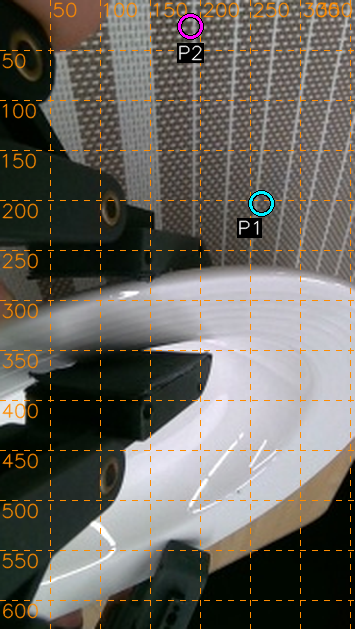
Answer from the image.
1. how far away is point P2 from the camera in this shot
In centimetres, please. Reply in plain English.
Somewhere near 10.7 centimeters.
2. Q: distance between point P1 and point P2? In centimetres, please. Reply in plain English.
Close to 6.9 centimeters.
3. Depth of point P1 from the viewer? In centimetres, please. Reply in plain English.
Depth: 15.8 centimeters.
